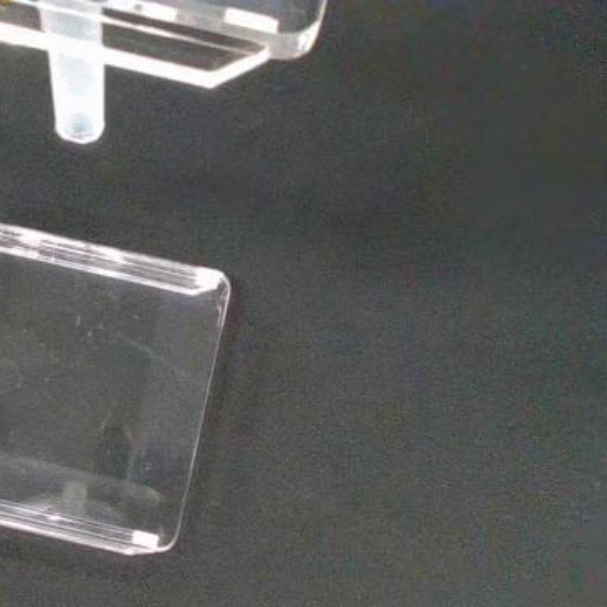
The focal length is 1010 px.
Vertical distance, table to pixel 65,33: 0.17 m
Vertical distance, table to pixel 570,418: 0.00 m
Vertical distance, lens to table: 0.28 m
